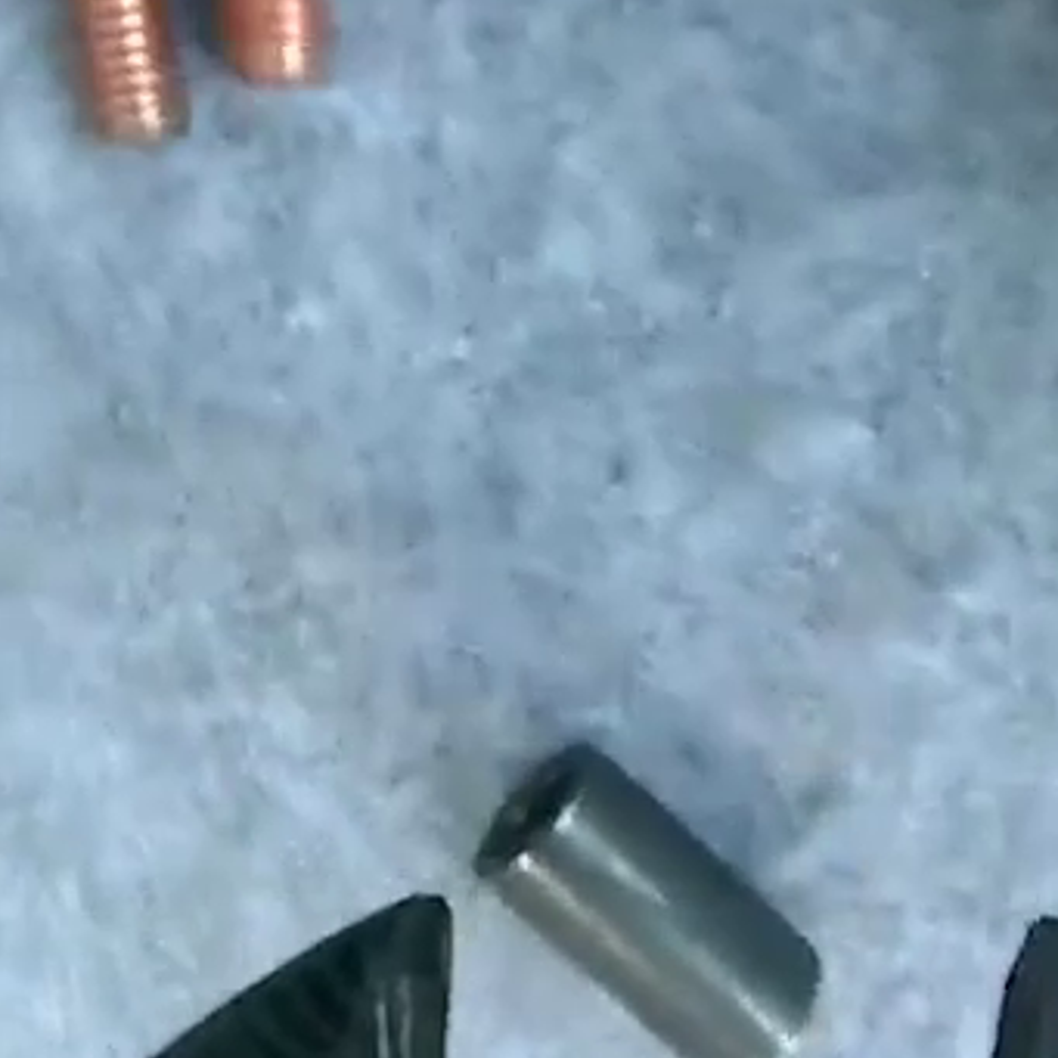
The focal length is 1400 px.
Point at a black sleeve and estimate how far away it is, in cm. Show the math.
Position in the image: (650, 913)
Opposite edges: (512, 789), (796, 1045)
Size in pixels = √((796 − 512)² + (1045 − 789)²) = 382 px
Actual size ≈ 4.6 cm
Distance from the camera = focal length × actual size ÷ size in pixels = 1400 × 4.6 ÷ 382 = 16.9 cm
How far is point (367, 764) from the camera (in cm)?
15.4
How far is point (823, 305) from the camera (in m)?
0.134
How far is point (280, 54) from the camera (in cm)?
12.0
